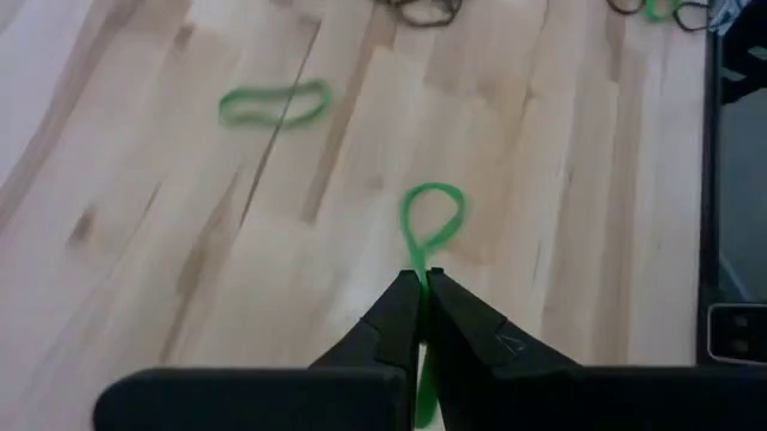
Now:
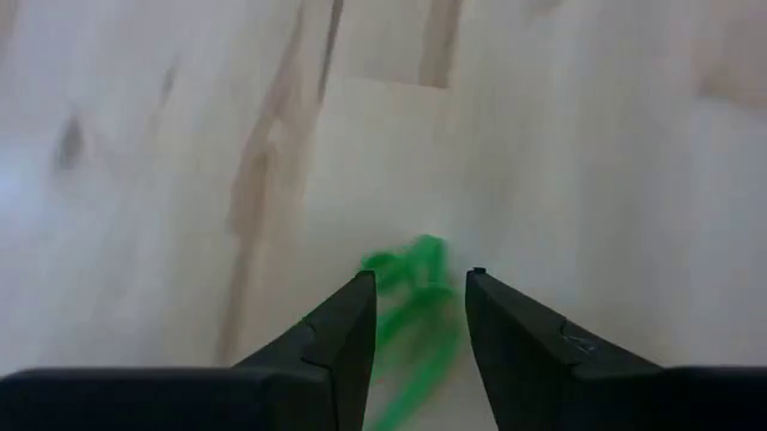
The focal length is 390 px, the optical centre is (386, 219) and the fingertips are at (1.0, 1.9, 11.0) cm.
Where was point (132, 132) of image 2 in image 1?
[125, 225]
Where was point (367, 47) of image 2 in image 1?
[275, 194]
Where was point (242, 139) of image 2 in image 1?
[192, 240]
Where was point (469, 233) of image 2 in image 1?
[310, 318]
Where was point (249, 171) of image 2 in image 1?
[194, 258]
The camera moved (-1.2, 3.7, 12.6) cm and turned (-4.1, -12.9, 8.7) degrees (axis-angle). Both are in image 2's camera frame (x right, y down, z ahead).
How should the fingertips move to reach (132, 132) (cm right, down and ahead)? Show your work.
In image 1: (125, 225)
Lens distortion: small
Corrected for the turn = (125, 225) rotated by (4.1, 12.9, -8.7) degrees = (239, 227)
Disparity in x = 239 - 132 = 107 px
Pixels from centre = 239 - 386 = -147 px
Depth = (focal length * move right - pixels from centre * move ahead) / disparity = (390 * (-1.2) - (-147) * 12.6) / 107 = (-468 - (-1852.2)) / 107 = 1384.2 / 107 = 12.9 cm
Right of the camera = (x - centre x) * depth / focal length = (132 - 386) * 12.9 / 390 = -8.4 cm
Down from the camera = (y - centre y) * depth / focal length = (132 - 219) * 12.9 / 390 = -2.9 cm
From the fingertips = (right, down, depth) - fingertips = (-8.4, -2.9, 12.9) - (1.0, 1.9, 11.0) = (-9.4, -4.8, 1.9) cm
Between the fingers? no
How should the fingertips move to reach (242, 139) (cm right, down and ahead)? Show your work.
In image 1: (192, 240)
Lens distortion: small
Corrected for the turn = (192, 240) rotated by (4.1, 12.9, -8.7) degrees = (295, 232)
Disparity in y = 232 - 139 = 93 px
Pixels from centre = 232 - 219 = 13 px
Depth = (focal length * move down - pixels from centre * move ahead) / disparity = (390 * 3.7 - 13 * 12.6) / 93 = (1443 - 163.8) / 93 = 1279.2 / 93 = 13.8 cm
Right of the camera = (x - centre x) * depth / focal length = (242 - 386) * 13.8 / 390 = -5.1 cm
Down from the camera = (y - centre y) * depth / focal length = (139 - 219) * 13.8 / 390 = -2.8 cm
From the fingertips = (right, down, depth) - fingertips = (-5.1, -2.8, 13.8) - (1.0, 1.9, 11.0) = (-6.1, -4.7, 2.8) cm
Between the fingers? no
